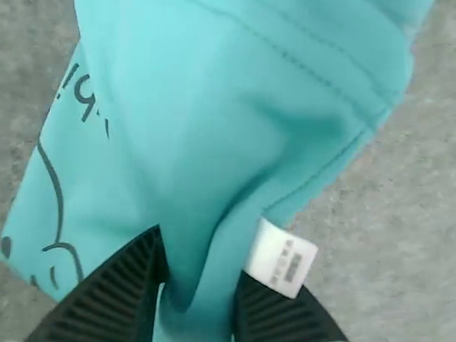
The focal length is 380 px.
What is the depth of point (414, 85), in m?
0.26
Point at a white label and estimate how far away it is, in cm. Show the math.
Pixel: (275, 260)
Opposite edges: (252, 246), (307, 273)
Size in the image = sqrt((307 - 252)**2 + (273 - 246)**2) = 61 px
Real size ~ 1.5 cm
Depth = focal length * real size / size in the image = 380 * 1.5 / 61 = 9.3 cm
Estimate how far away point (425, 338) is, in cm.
31.3
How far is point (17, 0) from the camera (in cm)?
19.8
